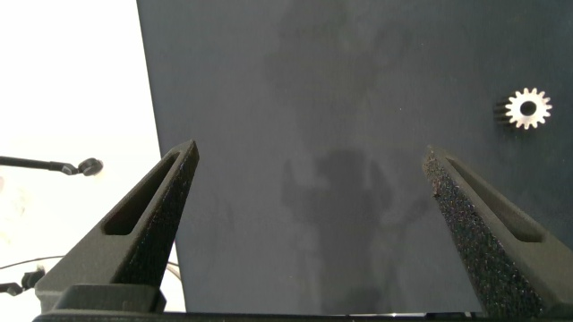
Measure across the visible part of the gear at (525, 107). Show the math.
Actual size ≈ 4.0 cm
Endpoints: (508, 98), (544, 117)
Size in pixels = √((544 - 508)² + (117 - 98)²) = 41 px
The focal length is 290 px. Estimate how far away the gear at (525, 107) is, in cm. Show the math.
Depth = focal length × actual size / size in pixels = 290 × 4.0 / 41 = 28.3 cm
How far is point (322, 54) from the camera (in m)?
0.351
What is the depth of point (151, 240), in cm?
8.1
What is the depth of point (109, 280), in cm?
6.5
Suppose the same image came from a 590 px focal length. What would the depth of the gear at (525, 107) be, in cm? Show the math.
Depth = focal length × actual size / size in pixels = 590 × 4.0 / 41 = 57.6 cm
